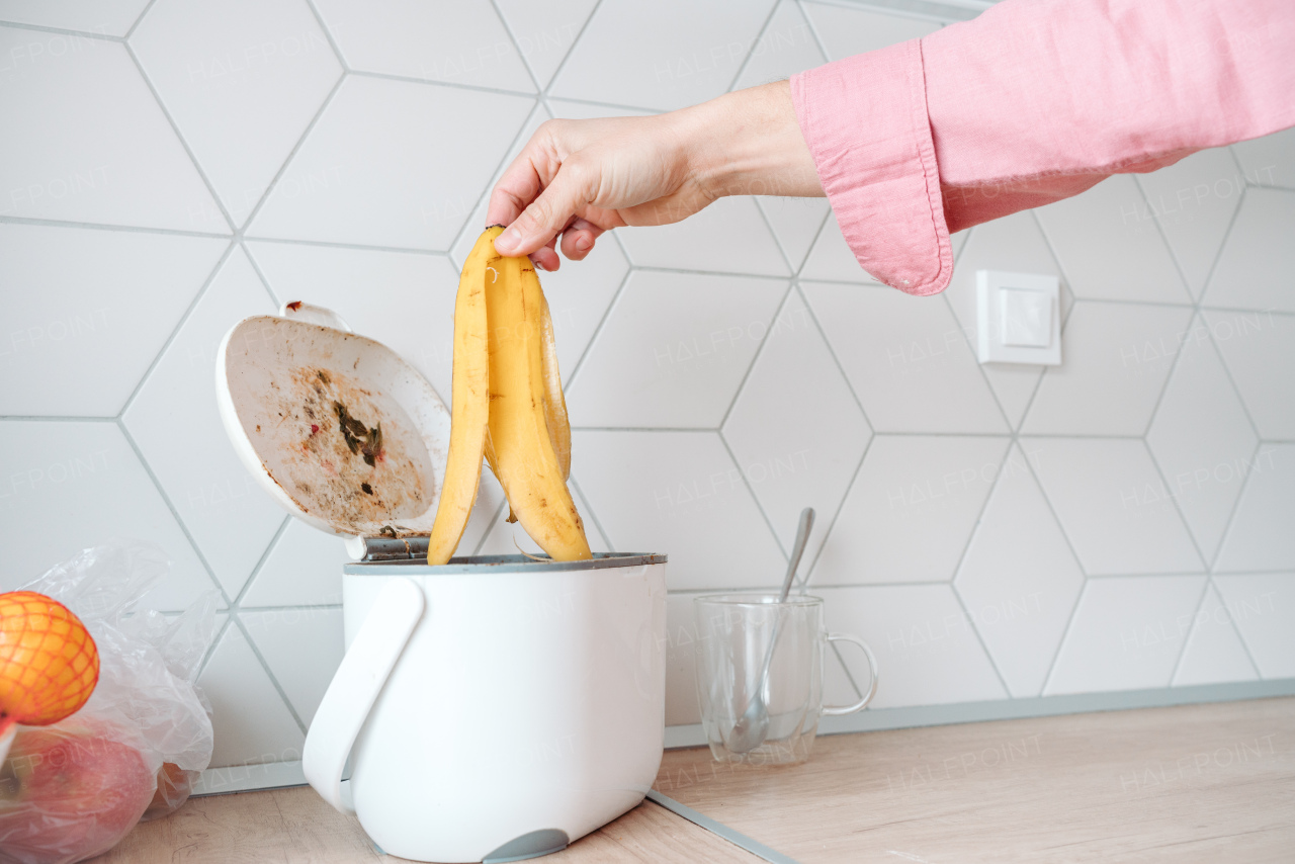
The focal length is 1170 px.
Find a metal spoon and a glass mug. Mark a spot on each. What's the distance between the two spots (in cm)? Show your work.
Metal spoon: pixel (755, 706), depth: about 74.9 cm
Glass mug: pixel (778, 688), depth: about 74.8 cm
Difference across the image: about 1.9 cm
Depth difference = 74.9 - 74.8 = 0.1 cm
Total distance = sqrt(difference across the image^2 + depth difference^2) = sqrt(1.9^2 + 0.1^2) = 1.9 cm
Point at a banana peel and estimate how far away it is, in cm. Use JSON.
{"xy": [508, 408], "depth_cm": 63.1}
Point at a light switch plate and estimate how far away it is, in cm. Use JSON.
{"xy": [1018, 318], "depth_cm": 93.3}
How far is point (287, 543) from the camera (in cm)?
74.8
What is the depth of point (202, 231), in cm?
74.7
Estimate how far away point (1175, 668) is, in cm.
96.2
